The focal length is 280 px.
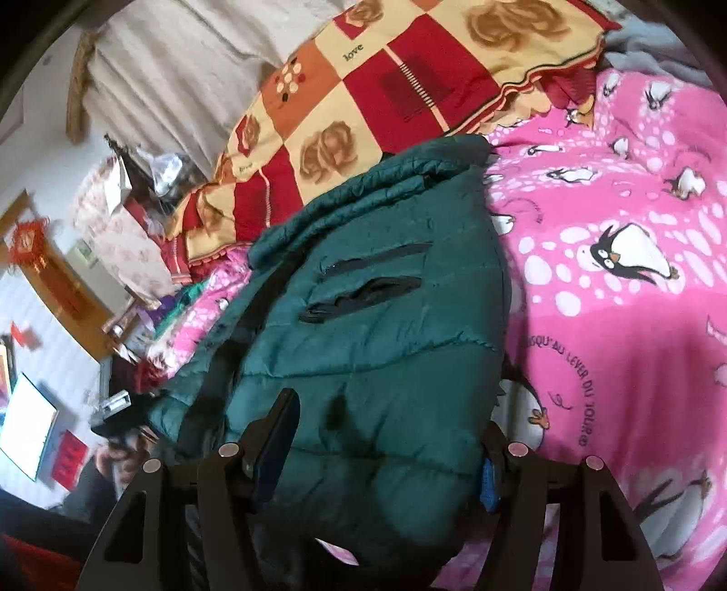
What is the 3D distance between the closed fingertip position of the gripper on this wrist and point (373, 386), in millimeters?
7

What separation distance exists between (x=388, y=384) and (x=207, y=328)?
725mm

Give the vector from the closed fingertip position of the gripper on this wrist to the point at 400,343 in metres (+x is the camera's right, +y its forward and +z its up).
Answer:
(0.015, 0.004, 0.027)

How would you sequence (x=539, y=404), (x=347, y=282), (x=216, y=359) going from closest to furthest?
1. (x=539, y=404)
2. (x=347, y=282)
3. (x=216, y=359)

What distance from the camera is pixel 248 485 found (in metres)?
0.064

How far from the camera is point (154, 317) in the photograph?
29.93 inches

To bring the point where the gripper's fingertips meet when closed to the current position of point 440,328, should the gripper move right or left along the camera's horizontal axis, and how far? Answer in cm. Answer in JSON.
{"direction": "right", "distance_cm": 3.2}

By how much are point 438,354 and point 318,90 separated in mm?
724

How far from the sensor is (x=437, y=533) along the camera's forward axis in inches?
2.72

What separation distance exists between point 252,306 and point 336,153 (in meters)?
0.450

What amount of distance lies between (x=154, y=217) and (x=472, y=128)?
139.8cm

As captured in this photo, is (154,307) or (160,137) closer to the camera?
(154,307)

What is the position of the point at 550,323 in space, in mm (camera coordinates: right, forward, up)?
(86, 111, 0)

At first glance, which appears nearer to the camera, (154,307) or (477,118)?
(477,118)

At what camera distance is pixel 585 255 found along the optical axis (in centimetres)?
11.5

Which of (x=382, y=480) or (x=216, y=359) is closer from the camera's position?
(x=382, y=480)

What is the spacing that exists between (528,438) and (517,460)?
1.32 inches

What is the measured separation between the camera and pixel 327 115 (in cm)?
53.1

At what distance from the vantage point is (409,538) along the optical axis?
0.235 ft

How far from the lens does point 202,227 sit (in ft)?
2.545

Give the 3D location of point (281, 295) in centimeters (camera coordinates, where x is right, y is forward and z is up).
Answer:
(-8.4, 26.9, 2.7)

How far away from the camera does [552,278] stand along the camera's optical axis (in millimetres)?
122

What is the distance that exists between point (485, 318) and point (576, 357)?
46 mm

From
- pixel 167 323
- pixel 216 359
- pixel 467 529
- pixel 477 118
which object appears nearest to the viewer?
pixel 467 529

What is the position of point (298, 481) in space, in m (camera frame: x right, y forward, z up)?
(-0.032, 0.113, -0.073)

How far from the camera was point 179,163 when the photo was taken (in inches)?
40.14

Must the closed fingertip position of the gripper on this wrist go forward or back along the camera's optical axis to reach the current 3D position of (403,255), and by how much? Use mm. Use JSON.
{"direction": "forward", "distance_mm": 60}
